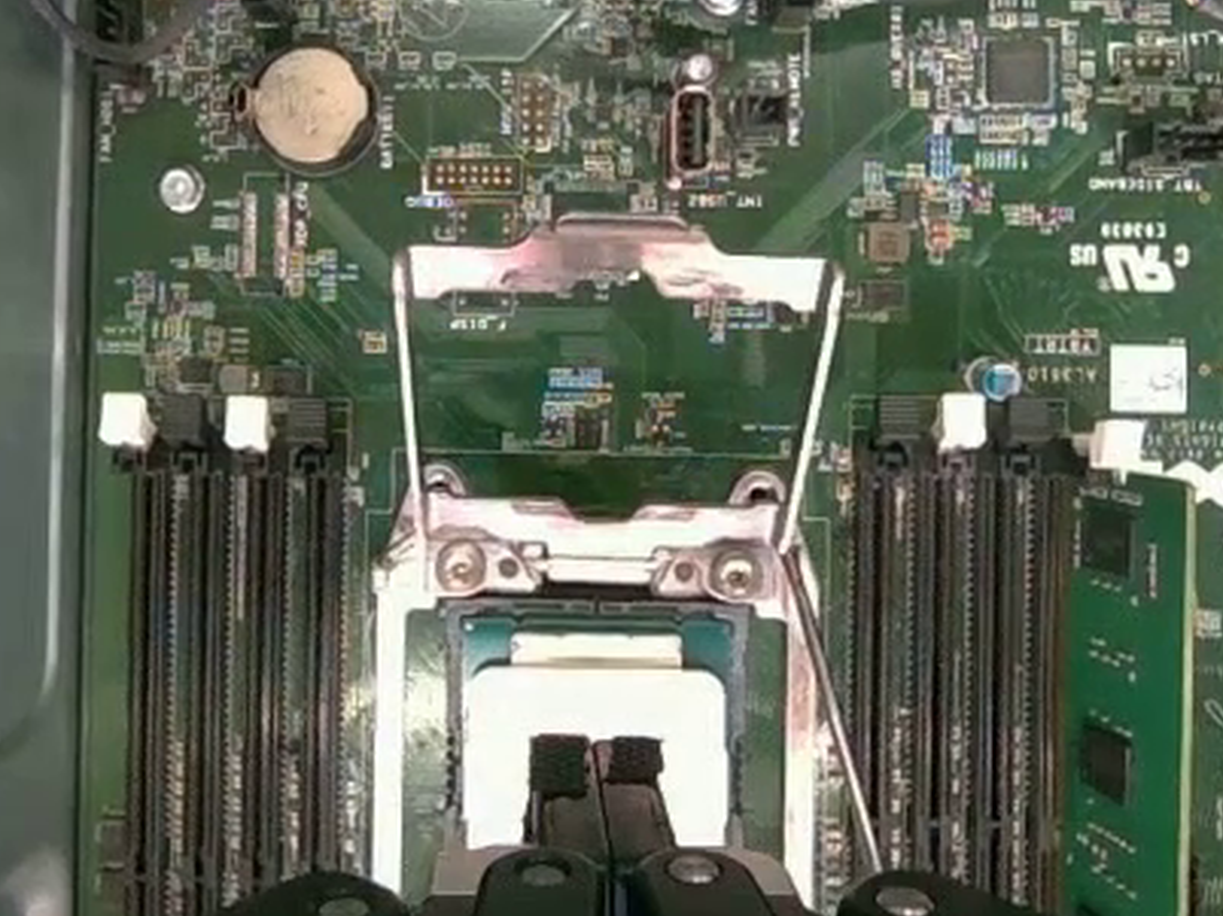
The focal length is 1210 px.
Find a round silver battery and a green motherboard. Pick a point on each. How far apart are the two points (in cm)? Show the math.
Round silver battery: at (308, 104), depth ~ 20.8 cm
Green motherboard: at (996, 232), depth ~ 20.8 cm
Difference in the image plane ~ 12.1 cm
Depth difference = 20.8 - 20.8 = 0.0 cm
Distance = sqrt(difference in the image plane**2 + depth difference**2) = sqrt(12.1**2 + 0.0**2) = 12.1 cm
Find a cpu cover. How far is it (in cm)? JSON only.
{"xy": [609, 275], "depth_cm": 20.6}
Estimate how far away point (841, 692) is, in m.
0.20
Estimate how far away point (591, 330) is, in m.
0.21
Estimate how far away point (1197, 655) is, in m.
0.20
